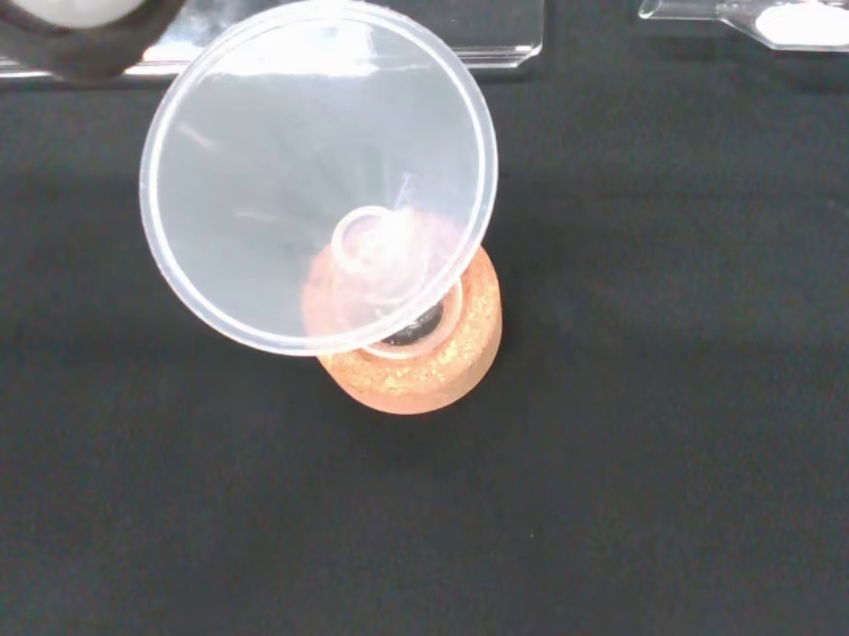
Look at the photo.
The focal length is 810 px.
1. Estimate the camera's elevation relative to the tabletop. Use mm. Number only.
320
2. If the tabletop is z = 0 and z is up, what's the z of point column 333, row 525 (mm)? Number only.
0
